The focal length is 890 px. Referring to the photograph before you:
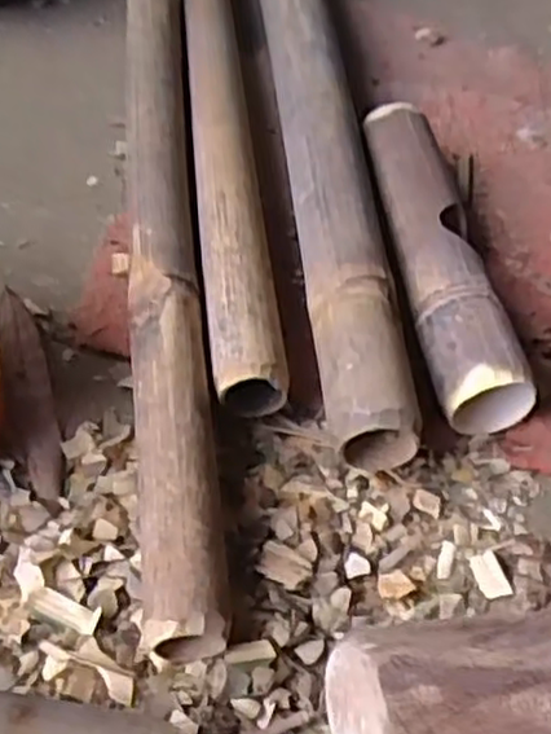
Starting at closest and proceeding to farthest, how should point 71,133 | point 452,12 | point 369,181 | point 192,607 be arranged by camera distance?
1. point 192,607
2. point 369,181
3. point 71,133
4. point 452,12

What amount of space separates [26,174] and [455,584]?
0.436m

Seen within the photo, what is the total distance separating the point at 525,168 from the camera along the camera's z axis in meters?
0.730

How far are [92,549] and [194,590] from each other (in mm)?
80

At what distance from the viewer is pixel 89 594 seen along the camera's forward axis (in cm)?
45.8

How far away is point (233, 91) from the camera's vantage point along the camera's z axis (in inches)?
28.00

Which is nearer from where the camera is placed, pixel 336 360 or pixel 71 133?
pixel 336 360

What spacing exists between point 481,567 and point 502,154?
14.61 inches

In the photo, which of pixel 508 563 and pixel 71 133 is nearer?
pixel 508 563

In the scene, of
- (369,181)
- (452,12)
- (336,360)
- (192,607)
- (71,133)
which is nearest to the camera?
(192,607)

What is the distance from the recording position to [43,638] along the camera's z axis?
44.3 cm

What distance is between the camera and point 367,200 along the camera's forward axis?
0.605 m

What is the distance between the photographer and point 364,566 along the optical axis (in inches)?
19.70

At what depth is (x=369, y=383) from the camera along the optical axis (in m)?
0.502

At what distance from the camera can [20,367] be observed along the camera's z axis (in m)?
0.558

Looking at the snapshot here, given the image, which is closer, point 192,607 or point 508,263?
point 192,607

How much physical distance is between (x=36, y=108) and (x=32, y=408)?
12.13 inches

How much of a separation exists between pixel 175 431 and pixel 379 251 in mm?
189

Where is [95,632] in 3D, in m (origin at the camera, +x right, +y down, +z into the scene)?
(-0.093, 0.137, 0.446)

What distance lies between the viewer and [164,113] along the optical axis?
65.6 cm

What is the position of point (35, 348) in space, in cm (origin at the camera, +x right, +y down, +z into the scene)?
(-15.6, -1.2, 57.0)

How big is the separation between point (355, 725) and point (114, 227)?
0.420 m

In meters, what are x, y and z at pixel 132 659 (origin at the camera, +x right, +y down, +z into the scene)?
(-0.073, 0.149, 0.442)
